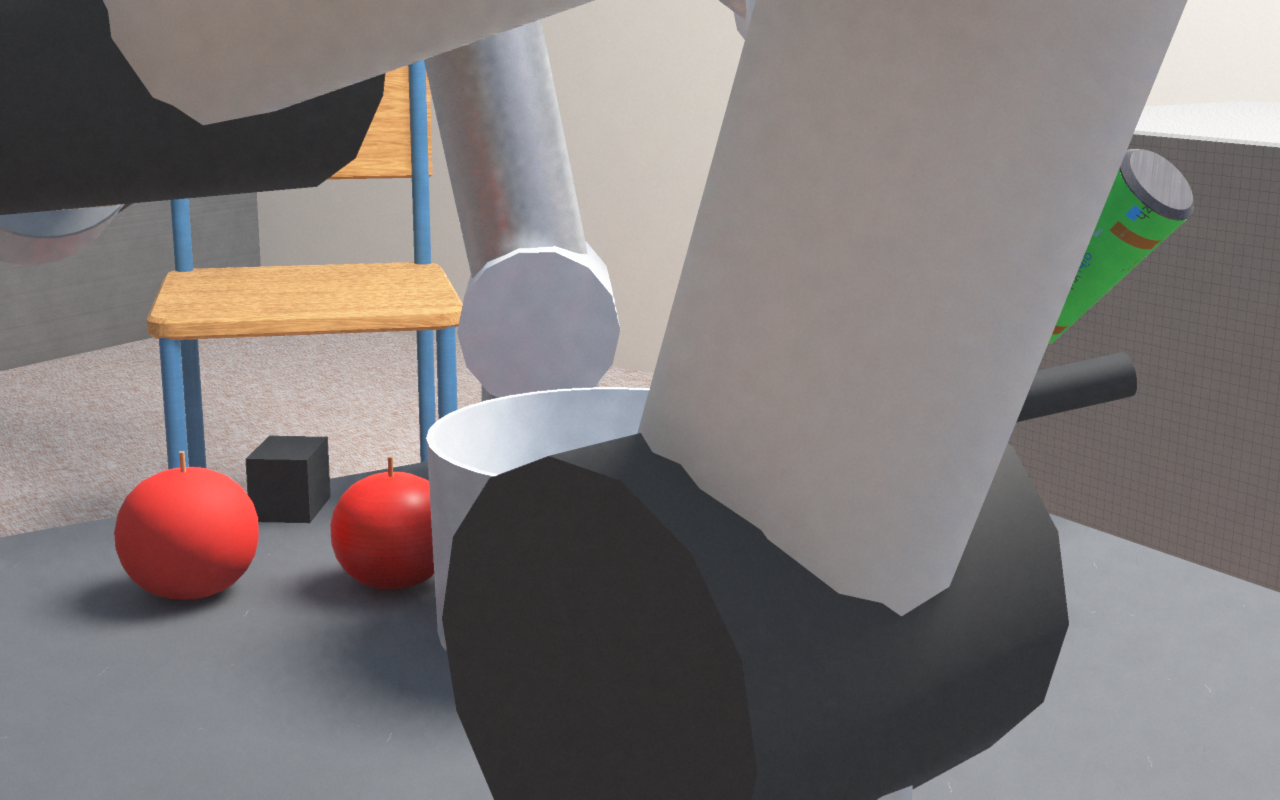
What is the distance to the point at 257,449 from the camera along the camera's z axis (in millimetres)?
899

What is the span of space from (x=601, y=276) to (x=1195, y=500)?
1.09 metres

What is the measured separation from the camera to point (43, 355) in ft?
12.78

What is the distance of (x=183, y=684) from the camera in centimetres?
68.1

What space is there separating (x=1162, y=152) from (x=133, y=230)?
3.01 m

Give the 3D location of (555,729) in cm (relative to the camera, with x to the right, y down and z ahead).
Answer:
(-1.8, 7.2, 34.1)

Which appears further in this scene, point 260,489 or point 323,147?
point 260,489

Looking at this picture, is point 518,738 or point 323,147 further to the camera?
point 323,147

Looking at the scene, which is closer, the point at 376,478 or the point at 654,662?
the point at 654,662

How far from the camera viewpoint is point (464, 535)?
0.35 metres

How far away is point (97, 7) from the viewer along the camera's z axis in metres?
0.35

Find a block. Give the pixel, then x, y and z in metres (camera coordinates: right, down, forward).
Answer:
(289, 478), at (-0.197, 0.044, 0.882)

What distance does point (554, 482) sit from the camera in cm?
32.6

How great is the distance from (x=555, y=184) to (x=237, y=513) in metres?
0.27

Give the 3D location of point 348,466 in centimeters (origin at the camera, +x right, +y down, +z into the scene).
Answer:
(-56.7, 12.9, 305.1)

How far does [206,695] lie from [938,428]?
1.502ft

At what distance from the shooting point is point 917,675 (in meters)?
0.33

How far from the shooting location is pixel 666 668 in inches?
12.21
